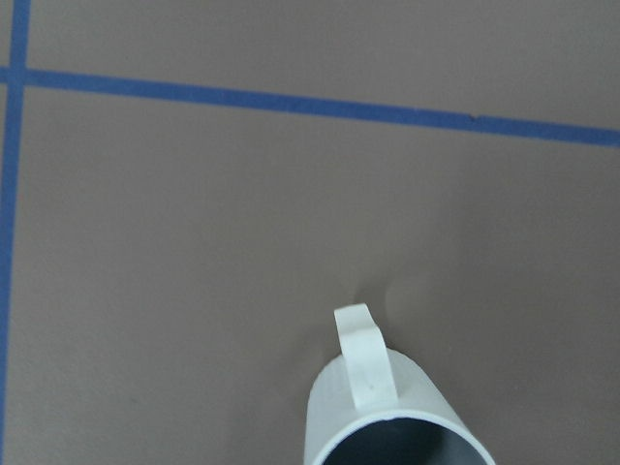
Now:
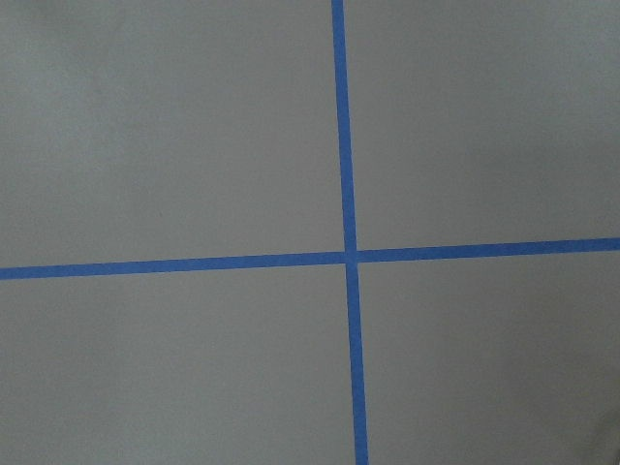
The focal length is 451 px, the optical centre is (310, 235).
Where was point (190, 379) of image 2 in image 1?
out of view
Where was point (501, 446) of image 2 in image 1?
[176, 347]
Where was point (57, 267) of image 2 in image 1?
out of view
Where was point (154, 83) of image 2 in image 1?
out of view
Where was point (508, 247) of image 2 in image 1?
[229, 97]
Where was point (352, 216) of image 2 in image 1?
[29, 23]
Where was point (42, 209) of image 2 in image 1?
out of view
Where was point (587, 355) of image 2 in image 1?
[303, 251]
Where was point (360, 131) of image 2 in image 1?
out of view
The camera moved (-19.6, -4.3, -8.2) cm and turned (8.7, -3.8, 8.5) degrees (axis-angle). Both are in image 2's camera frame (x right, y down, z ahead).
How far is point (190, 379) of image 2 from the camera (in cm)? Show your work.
Match in image 1: out of view, so can't triangulate
Estimated depth ≈ 36.9 cm
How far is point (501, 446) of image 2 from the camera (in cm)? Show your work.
Match in image 1: (176, 347)
Lens distortion: small
With the camera's turn undone = (176, 347) rotated by (-8.7, 3.8, -8.5) degrees = (225, 438)
Disparity in x = 225 - 501 = -276 px
Pixels from centre = 225 - 310 = -85 px
Depth = (focal length · move right - pixels from centre · move ahead) / disparity = (451 · (-19.6) - (-85) · (-8.2)) / (-276) = (-8839.6 - 697) / (-276) = -9536.6 / (-276) = 34.6 cm
